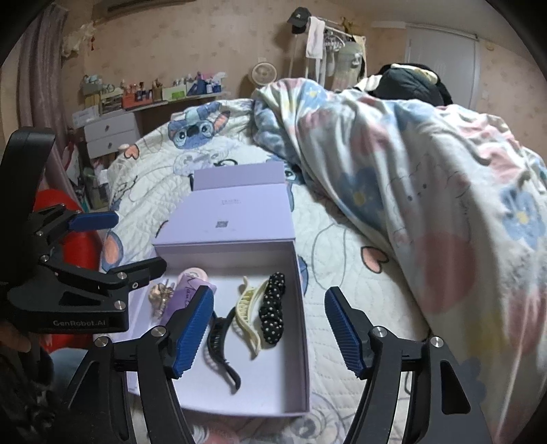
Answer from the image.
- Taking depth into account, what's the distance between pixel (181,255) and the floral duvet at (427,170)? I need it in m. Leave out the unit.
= 0.415
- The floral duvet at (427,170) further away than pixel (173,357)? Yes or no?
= yes
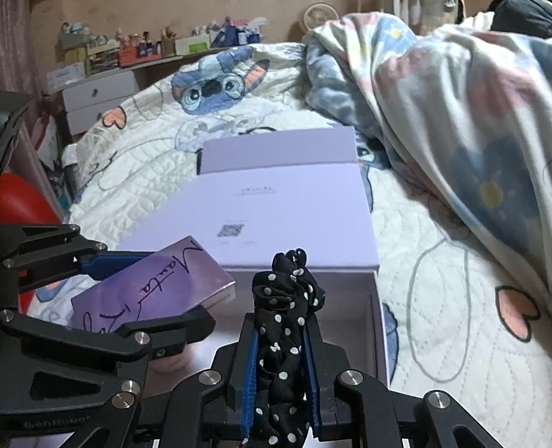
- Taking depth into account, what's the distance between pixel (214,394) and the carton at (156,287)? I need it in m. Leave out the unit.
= 0.091
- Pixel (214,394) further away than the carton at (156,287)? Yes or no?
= no
